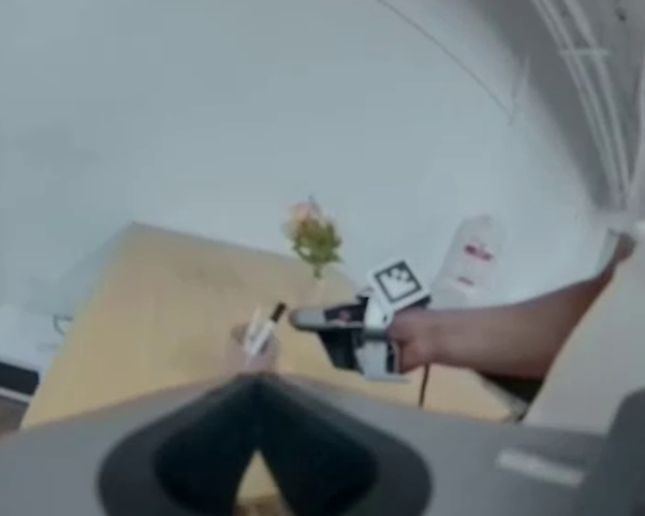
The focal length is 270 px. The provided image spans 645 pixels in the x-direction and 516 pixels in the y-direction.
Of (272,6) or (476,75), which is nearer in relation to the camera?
(272,6)

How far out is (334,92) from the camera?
1135mm

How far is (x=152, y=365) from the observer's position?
1.179 ft

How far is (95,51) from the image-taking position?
622 millimetres

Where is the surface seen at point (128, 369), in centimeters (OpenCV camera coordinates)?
(-27.7, 17.4, 32.8)

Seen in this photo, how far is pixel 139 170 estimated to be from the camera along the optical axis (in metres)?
0.862

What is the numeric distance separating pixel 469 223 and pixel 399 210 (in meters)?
0.603

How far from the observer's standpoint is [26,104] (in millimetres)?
547

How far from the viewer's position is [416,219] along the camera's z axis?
5.327 ft

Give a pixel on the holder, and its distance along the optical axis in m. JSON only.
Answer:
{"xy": [255, 341], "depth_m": 0.407}

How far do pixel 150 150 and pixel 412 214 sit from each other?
1.388 metres

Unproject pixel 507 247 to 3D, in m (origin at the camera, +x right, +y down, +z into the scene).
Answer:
(1.485, -0.068, 2.113)

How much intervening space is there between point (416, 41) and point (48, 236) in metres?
2.018

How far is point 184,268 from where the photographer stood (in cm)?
73.4

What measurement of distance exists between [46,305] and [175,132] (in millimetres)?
972

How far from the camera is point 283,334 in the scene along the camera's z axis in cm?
62.9

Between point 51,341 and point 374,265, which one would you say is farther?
point 374,265

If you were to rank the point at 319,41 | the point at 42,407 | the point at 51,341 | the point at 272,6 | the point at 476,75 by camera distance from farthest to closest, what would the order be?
1. the point at 476,75
2. the point at 319,41
3. the point at 272,6
4. the point at 51,341
5. the point at 42,407
